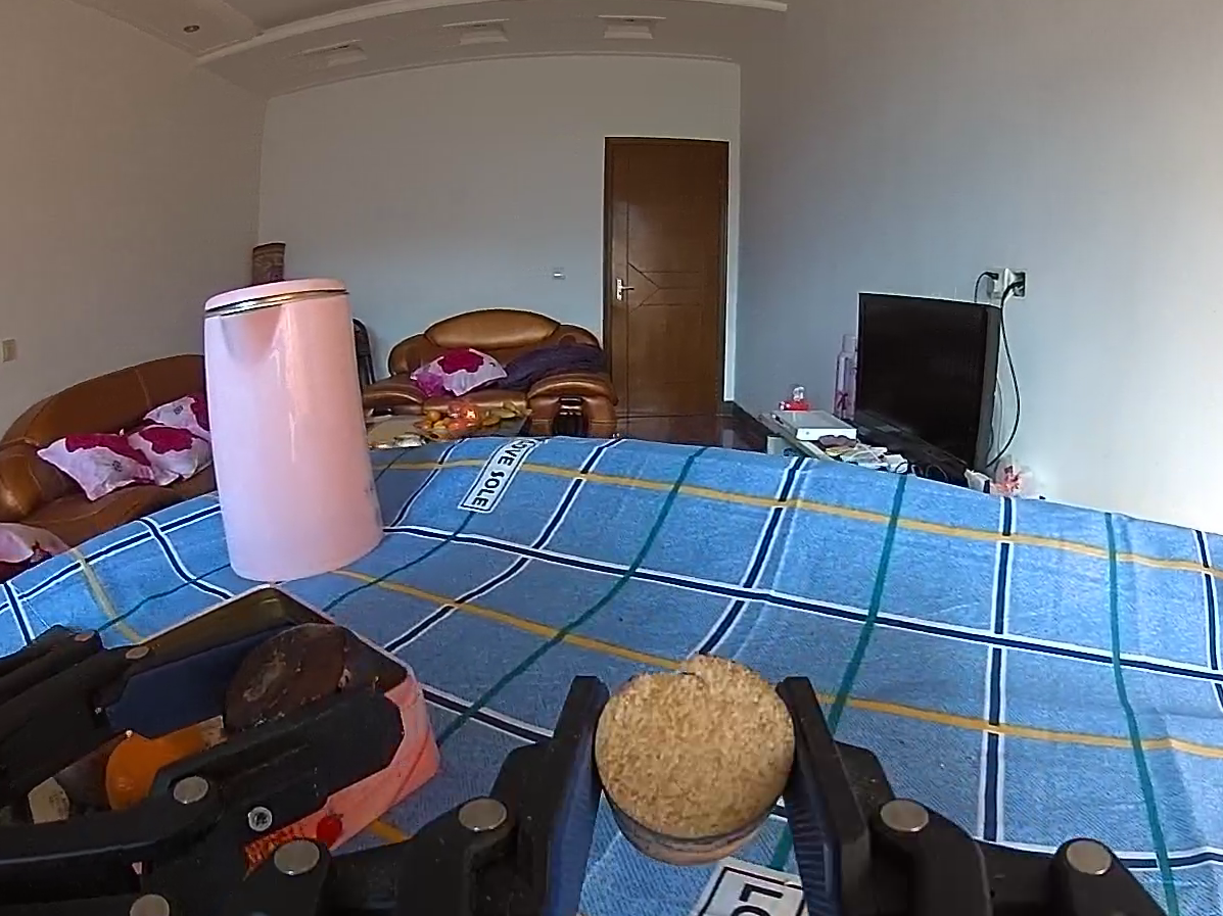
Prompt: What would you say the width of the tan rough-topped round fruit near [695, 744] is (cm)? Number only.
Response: 3.3

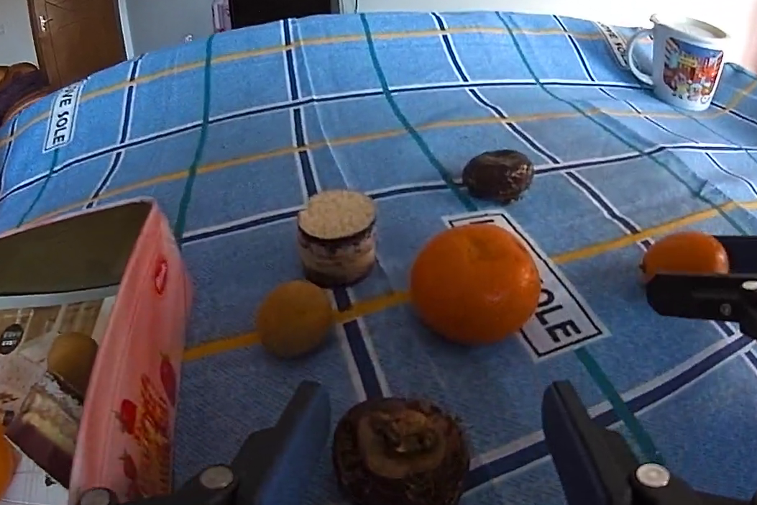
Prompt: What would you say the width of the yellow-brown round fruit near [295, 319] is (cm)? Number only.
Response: 3.0

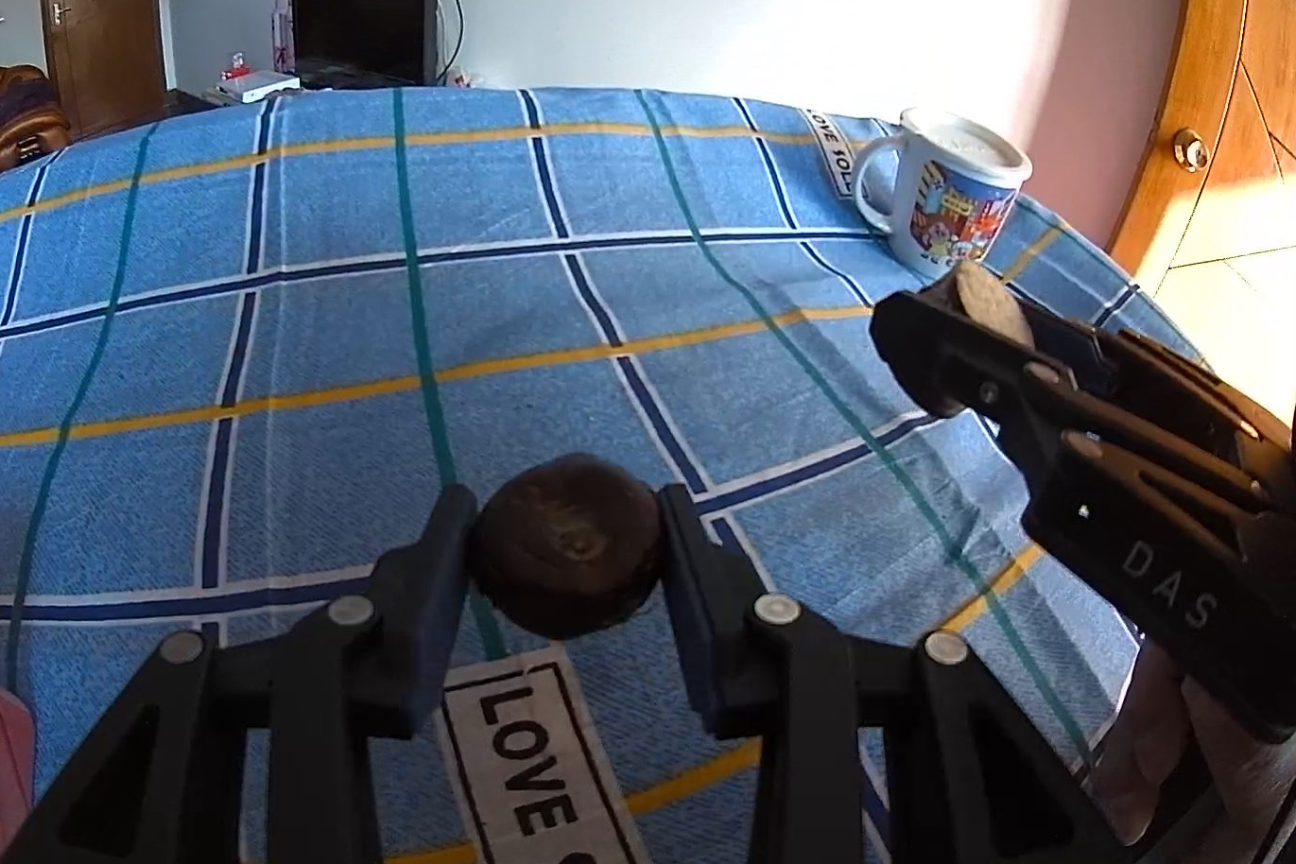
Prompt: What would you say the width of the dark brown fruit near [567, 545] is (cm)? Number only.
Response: 3.8

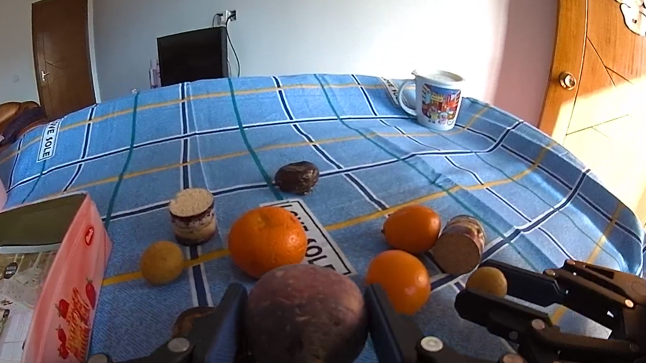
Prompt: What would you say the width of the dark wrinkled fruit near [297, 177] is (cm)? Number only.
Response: 3.9

